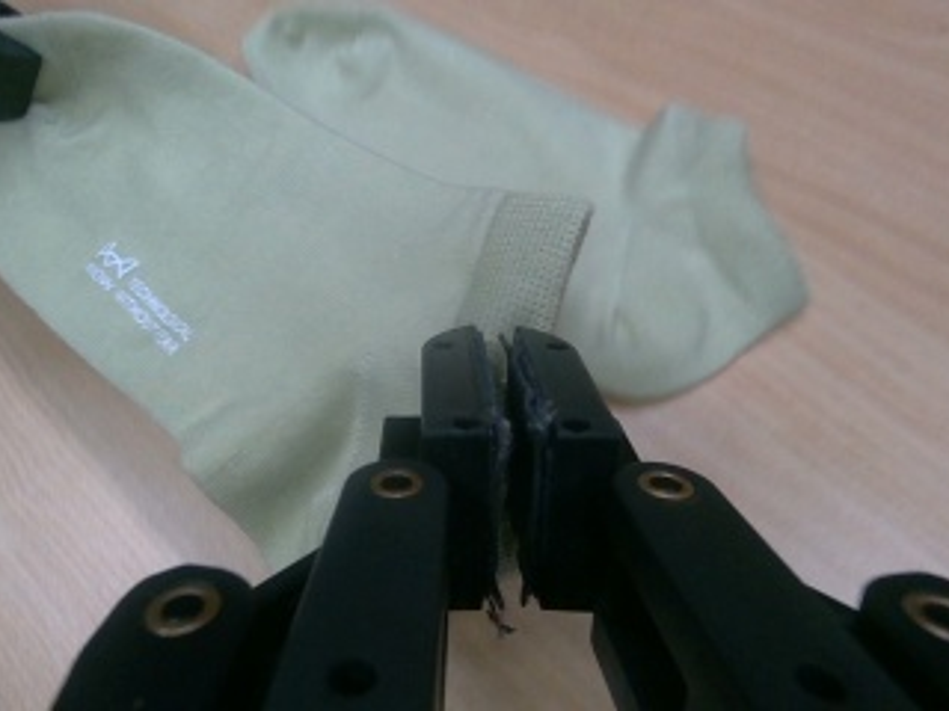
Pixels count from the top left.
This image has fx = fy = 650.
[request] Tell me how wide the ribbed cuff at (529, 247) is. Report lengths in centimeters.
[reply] About 1.5cm.
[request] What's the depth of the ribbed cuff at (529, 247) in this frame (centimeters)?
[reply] I'd say 11.1cm.
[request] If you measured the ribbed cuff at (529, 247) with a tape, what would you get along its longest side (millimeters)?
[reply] 26mm, roughly.
